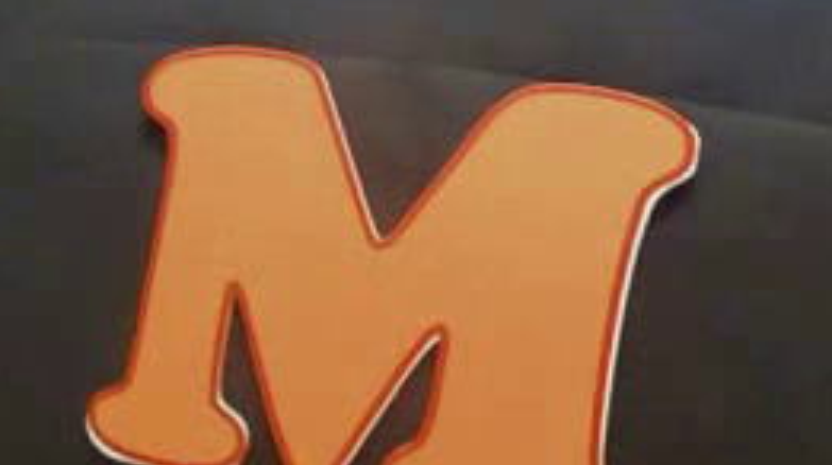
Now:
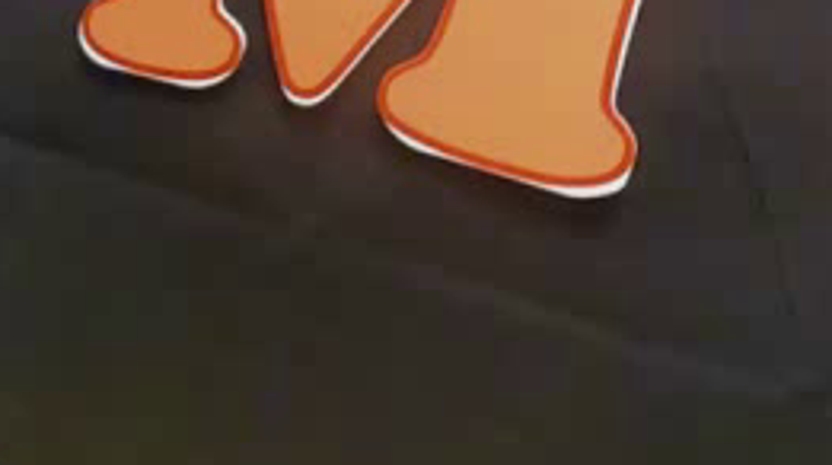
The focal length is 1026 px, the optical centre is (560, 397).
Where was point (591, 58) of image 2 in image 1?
[575, 426]
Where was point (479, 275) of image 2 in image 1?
out of view
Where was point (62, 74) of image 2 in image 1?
[73, 464]
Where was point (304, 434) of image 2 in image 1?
out of view
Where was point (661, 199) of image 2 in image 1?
out of view
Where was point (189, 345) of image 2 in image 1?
out of view
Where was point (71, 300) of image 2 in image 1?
out of view
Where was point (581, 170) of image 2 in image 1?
out of view
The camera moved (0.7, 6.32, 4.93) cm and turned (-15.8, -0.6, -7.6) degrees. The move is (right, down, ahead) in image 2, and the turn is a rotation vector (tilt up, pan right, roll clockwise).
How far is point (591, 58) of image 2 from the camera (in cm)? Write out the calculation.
Match in image 1: (575, 426)
Lens distortion: too large to triangulate
Depth: about 54.2 cm
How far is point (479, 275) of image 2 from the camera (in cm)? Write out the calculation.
Match in image 1: out of view, so can't triangulate
Depth: about 60.1 cm
